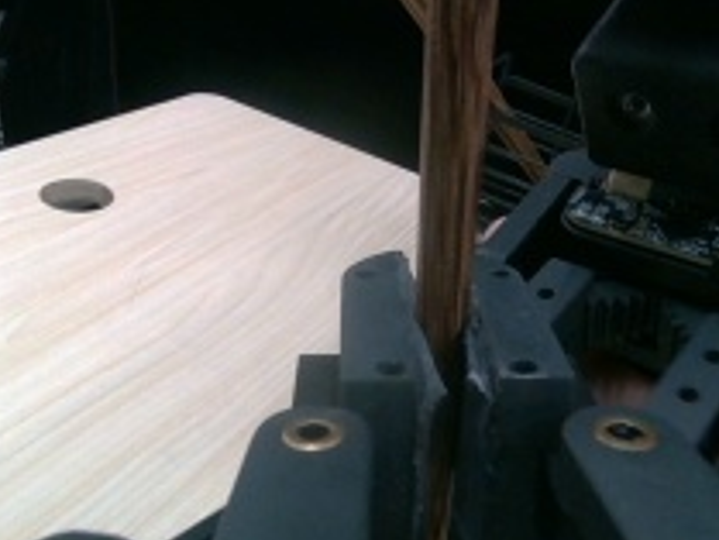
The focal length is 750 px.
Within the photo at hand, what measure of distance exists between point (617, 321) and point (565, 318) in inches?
0.49

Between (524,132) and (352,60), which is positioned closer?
(524,132)

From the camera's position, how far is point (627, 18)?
0.419 ft

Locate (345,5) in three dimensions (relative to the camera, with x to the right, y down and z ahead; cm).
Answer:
(-2.3, -44.0, 123.7)

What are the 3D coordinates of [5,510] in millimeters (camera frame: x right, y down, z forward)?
(-143, 97, 300)

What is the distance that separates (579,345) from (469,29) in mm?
101

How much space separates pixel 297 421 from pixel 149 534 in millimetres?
259

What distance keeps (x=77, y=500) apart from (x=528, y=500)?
0.277 m

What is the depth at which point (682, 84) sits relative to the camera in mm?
120

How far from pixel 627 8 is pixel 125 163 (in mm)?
503

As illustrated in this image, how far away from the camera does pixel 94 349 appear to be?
1.284 ft

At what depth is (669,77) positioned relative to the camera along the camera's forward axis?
12.1cm

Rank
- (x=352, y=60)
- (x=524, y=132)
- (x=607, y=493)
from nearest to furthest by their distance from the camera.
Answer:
(x=607, y=493)
(x=524, y=132)
(x=352, y=60)

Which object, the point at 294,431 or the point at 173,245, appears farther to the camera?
the point at 173,245

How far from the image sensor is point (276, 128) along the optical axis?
695 millimetres

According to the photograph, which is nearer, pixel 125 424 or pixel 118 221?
pixel 125 424

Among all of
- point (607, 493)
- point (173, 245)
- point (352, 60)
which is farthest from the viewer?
point (352, 60)

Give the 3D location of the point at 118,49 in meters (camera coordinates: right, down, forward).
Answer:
(-0.515, -0.471, 1.587)

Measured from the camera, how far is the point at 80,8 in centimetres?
152.1

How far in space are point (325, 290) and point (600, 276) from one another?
0.340 m

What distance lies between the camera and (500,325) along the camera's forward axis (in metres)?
0.088

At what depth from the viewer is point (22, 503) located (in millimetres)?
305

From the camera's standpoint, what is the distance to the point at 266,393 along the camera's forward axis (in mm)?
390
